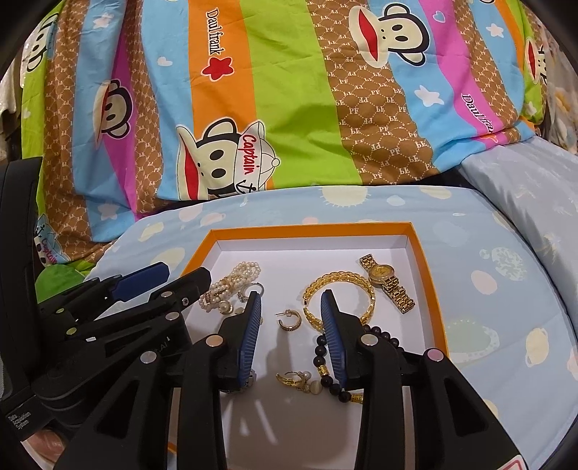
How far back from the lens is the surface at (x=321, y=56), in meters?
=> 0.325 meters
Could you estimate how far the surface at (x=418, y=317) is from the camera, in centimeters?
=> 14.5 centimeters
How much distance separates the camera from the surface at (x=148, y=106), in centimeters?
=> 39.9 centimeters
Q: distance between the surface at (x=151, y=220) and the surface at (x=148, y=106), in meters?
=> 0.314 meters
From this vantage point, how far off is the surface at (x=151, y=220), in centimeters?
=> 36.4 centimeters
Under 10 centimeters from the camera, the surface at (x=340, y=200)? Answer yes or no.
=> no
